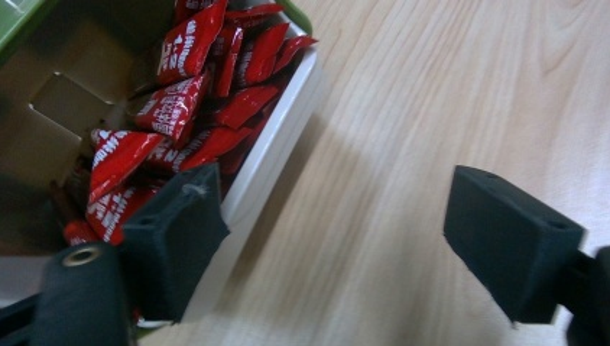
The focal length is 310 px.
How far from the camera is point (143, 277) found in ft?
0.214

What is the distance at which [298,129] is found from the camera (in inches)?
5.54

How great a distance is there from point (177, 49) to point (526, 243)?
0.131 meters

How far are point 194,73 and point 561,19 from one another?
19.2 centimetres

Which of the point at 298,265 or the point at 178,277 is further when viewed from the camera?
the point at 298,265

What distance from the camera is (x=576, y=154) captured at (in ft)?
0.454

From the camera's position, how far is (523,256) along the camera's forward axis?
0.068 metres

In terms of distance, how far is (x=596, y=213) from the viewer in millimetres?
127

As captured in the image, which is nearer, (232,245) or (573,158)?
(232,245)

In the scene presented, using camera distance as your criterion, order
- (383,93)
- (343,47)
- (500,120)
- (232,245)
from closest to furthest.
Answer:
(232,245) < (500,120) < (383,93) < (343,47)

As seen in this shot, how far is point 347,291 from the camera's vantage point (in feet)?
0.491

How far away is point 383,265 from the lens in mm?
149

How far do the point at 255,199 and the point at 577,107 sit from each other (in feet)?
0.509

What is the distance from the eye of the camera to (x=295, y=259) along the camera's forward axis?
166 mm

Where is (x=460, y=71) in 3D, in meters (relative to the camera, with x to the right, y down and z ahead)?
(0.088, -0.058, 0.178)

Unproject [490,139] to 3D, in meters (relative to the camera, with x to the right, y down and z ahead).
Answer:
(0.092, -0.016, 0.155)

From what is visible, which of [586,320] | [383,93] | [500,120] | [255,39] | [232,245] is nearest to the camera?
[586,320]

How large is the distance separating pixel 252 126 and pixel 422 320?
0.359 feet

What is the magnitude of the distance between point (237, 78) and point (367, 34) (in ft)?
0.413

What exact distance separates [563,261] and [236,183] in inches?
3.90

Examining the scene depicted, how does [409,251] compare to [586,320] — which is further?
[409,251]

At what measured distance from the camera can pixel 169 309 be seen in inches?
2.63

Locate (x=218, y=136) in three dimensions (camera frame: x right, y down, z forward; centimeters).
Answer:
(-3.2, -1.4, 11.8)
